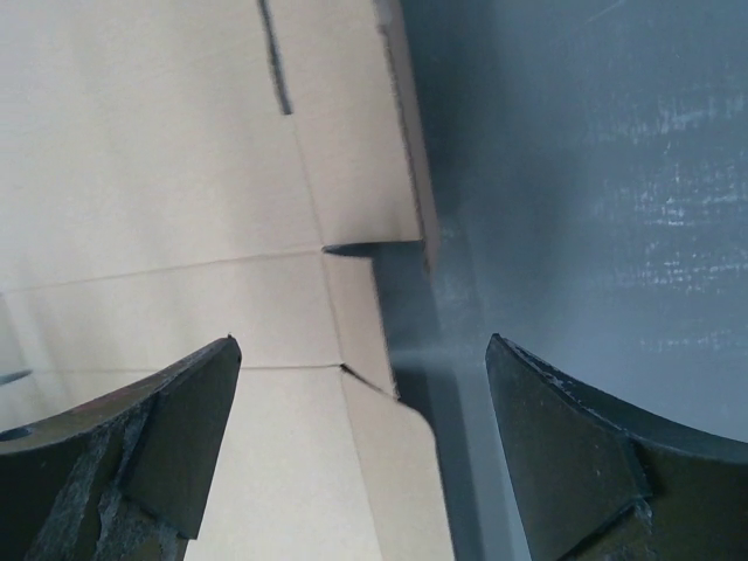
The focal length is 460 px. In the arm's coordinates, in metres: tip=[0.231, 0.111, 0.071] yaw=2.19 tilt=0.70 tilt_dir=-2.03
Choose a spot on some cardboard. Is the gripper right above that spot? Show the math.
Cardboard: pixel (193, 145)
Spot straight below the gripper: (415, 295)
Gap right in the picture ≈ -0.114 m
Gap up in the picture ≈ 0.064 m
Picture right, in the arm's axes = (cos(yaw), sin(yaw)) = (cos(2.19), sin(2.19)) = (-0.580, 0.814)
Picture up, in the arm's axes = (-sin(yaw), cos(yaw)) = (-0.814, -0.580)
Move = gap right × picture right + gap up × picture up = -0.114 × (-0.580, 0.814) + 0.064 × (-0.814, -0.580) = (0.014, -0.130) m
New position = tip + move = (0.231, 0.111) + (0.014, -0.130) = (0.245, -0.019) m
Length of the move = √(0.014² + (-0.130)²) = 0.131 m
Lined up (within 0.02 m)? 0.131 ≥ 0.02, so no
